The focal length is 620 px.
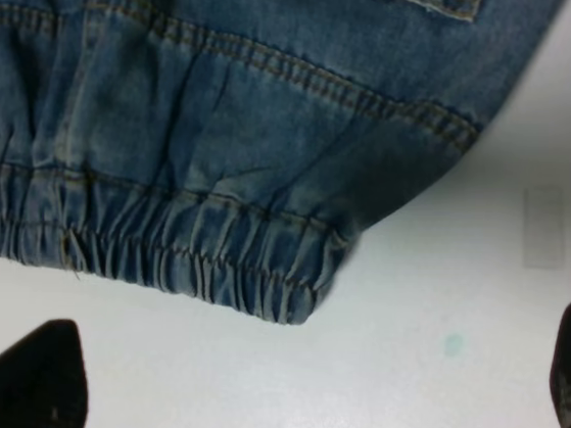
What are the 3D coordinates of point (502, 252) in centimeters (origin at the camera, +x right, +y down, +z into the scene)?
(8.5, 1.5, 24.3)

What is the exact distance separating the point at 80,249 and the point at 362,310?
0.13m

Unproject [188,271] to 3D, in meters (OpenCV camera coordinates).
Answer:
(-0.043, 0.025, 0.275)

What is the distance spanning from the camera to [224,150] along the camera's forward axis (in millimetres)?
278

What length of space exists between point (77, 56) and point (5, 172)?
64 mm

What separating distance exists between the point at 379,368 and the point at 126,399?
0.17 meters

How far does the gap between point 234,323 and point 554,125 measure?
158 mm

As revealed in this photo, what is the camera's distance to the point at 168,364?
0.967 ft

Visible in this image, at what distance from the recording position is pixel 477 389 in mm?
244

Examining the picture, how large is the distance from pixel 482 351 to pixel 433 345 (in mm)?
19

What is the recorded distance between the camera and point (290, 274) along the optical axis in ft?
0.86

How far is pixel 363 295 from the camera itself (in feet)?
0.86

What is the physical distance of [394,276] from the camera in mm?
257

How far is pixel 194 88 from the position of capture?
0.28m

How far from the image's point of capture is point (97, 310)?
1.018 feet

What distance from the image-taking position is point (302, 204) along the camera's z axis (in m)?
0.26

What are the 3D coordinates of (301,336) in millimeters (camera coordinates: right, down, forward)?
(7, 54, 271)

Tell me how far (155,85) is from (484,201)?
0.15 metres
